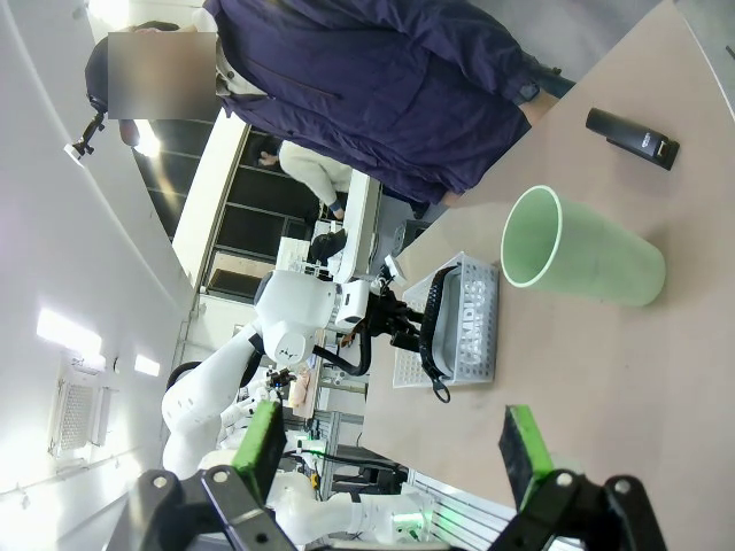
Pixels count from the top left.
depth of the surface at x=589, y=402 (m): 0.451
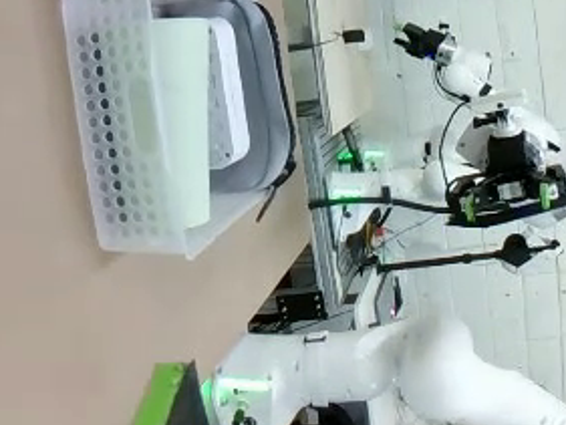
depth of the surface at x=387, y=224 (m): 3.845
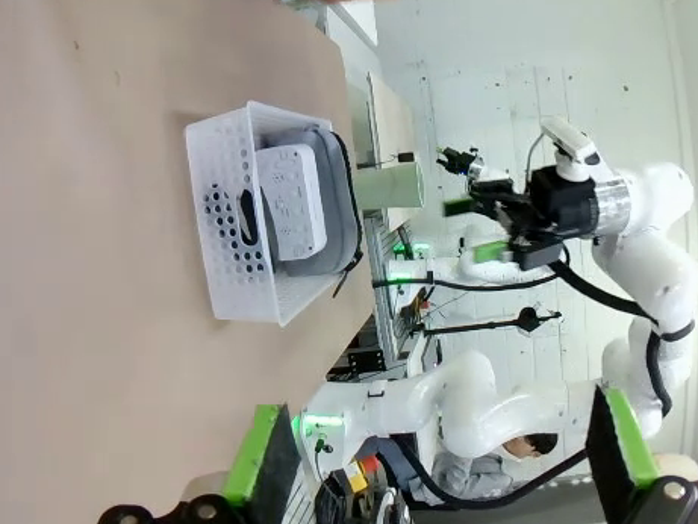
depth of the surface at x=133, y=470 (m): 0.388
